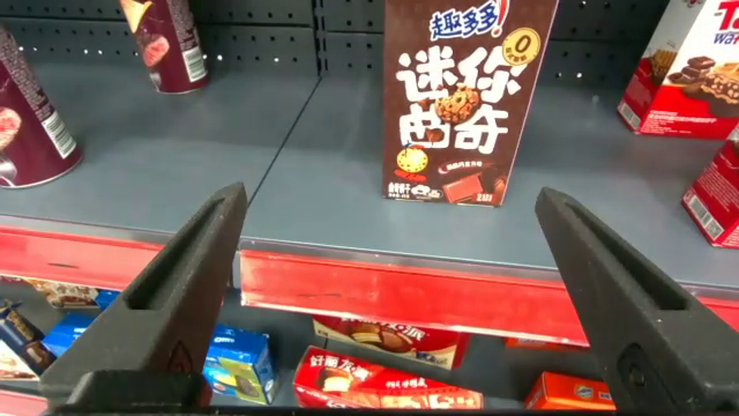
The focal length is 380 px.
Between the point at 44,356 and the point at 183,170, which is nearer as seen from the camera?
the point at 183,170

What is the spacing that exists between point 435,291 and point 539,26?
0.513 feet

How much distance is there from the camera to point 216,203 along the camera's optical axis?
10.7cm

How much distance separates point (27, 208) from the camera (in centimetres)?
28.1

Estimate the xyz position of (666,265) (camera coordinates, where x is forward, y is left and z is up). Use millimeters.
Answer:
(234, -182, -35)

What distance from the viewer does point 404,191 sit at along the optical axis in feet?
0.894

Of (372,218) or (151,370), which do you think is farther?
(372,218)

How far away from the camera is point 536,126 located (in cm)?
35.7

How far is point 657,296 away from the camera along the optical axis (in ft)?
0.269

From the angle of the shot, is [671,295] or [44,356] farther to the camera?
[44,356]

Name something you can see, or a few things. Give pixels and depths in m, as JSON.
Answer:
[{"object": "brown cookie box", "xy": [463, 98], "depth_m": 0.221}]

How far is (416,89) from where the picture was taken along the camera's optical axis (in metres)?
0.220

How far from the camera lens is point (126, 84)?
1.466 ft

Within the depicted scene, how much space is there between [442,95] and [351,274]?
0.399 feet

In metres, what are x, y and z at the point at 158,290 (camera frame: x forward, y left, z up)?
(0.082, 0.046, -0.018)

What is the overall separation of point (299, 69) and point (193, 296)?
1.352 feet

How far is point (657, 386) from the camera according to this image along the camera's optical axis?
0.072 metres

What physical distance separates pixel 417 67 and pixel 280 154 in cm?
16.1
